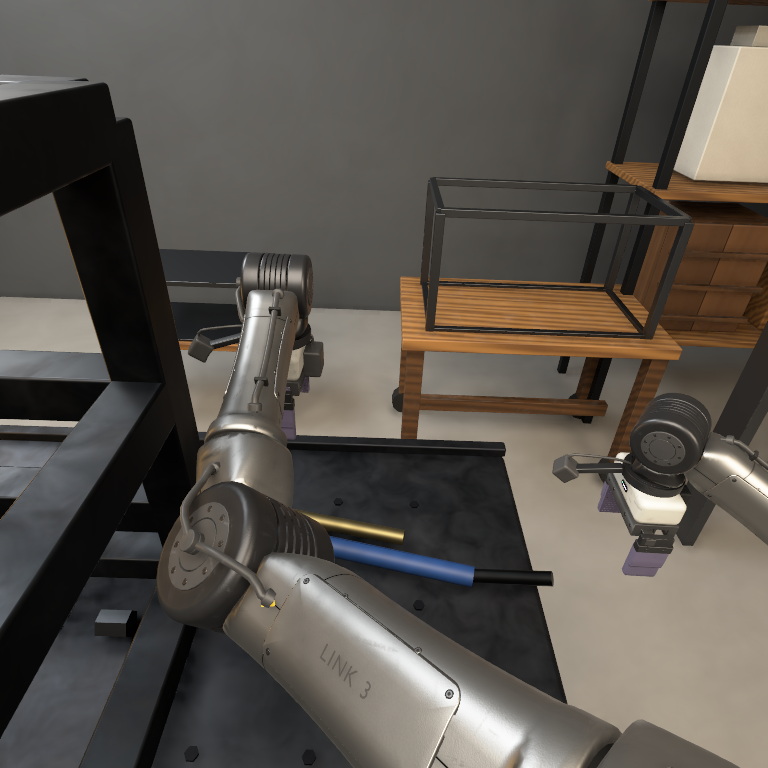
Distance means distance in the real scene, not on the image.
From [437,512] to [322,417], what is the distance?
1631mm

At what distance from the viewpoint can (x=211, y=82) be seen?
2719 mm

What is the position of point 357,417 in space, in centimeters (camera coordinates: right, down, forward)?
(-12.6, 15.9, 248.0)

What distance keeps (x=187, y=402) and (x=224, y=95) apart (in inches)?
105.61

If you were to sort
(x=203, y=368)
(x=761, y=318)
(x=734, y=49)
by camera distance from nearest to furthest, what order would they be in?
(x=734, y=49) < (x=761, y=318) < (x=203, y=368)

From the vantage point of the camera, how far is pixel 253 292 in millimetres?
561

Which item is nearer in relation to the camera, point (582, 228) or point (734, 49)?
point (734, 49)

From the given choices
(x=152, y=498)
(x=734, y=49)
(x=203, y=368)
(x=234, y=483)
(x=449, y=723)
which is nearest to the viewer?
(x=449, y=723)

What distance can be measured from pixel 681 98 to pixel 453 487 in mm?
1652

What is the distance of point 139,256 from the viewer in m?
0.500

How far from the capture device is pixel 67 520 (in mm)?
409

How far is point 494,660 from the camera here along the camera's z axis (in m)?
0.680

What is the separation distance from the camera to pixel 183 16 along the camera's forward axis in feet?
8.409

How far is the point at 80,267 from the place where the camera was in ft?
1.625

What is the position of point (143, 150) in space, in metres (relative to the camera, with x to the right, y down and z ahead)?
(-1.337, -1.298, 2.908)

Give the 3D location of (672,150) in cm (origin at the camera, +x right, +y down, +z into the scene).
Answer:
(100.5, -81.3, 182.2)

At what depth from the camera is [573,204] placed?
3.041 m

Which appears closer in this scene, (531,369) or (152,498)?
(152,498)

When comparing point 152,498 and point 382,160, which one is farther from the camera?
point 382,160

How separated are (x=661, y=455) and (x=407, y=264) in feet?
9.212

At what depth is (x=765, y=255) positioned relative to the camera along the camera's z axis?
2.068 meters

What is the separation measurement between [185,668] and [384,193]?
278.7 centimetres

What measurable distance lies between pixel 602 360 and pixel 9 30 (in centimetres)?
329.0
